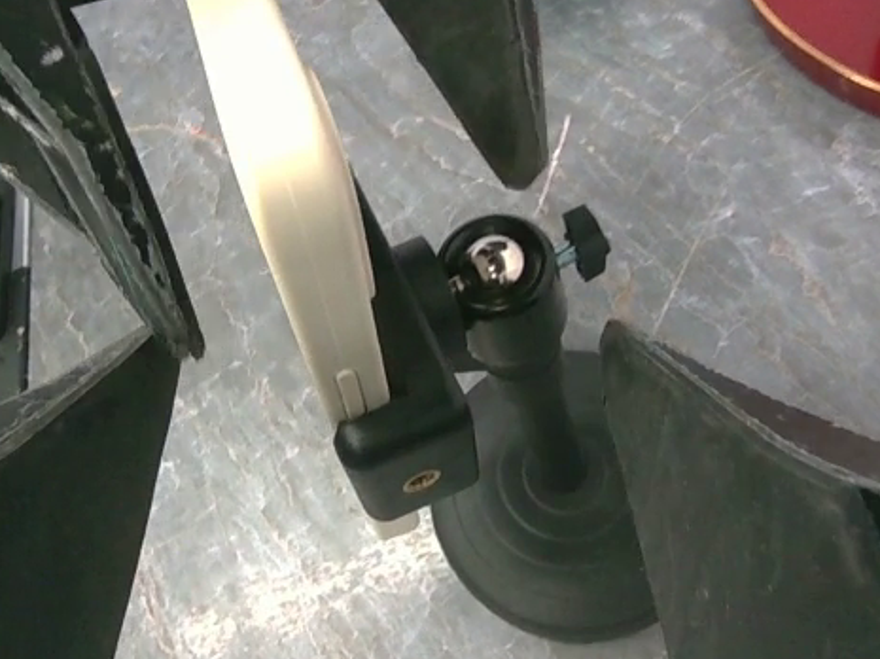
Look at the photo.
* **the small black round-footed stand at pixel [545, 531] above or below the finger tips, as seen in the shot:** below
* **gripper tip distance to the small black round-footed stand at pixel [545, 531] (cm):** 16.8
